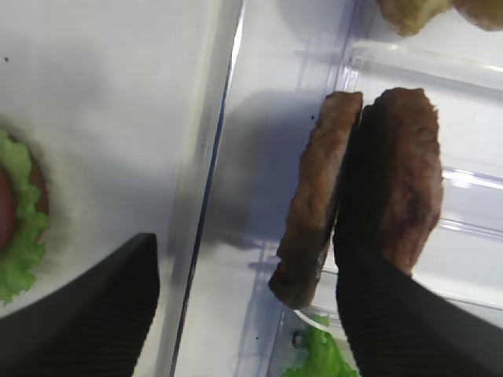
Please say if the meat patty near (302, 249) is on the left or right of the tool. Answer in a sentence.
Horizontally, the meat patty near (302, 249) is offset from the gripper to the right.
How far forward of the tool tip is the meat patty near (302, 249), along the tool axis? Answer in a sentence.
Looking down the gripper's axis, the fingertips are behind the meat patty near (302, 249) by 1.0 cm.
